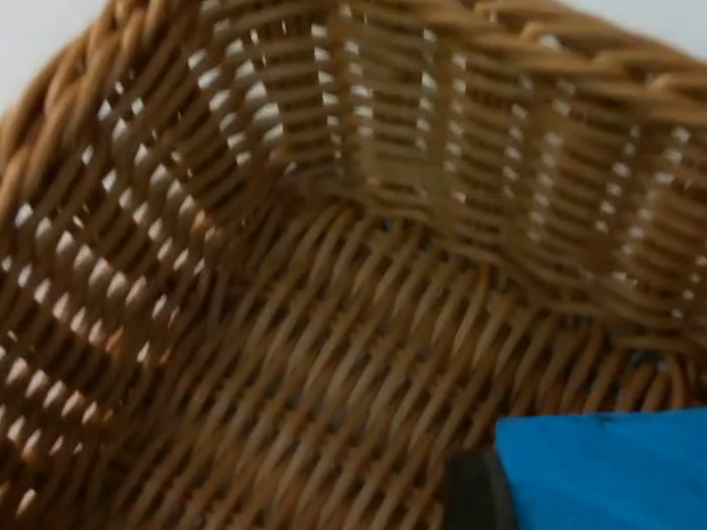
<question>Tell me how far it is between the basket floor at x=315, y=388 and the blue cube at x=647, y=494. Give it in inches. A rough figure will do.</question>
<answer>4 inches</answer>
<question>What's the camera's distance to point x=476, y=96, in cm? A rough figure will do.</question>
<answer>16 centimetres</answer>
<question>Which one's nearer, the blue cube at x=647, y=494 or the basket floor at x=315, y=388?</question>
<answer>the blue cube</answer>
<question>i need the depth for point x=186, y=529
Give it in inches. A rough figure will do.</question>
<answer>7 inches</answer>
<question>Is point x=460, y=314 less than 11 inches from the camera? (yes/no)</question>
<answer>yes</answer>
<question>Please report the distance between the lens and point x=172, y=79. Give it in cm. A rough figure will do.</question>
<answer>16 centimetres</answer>
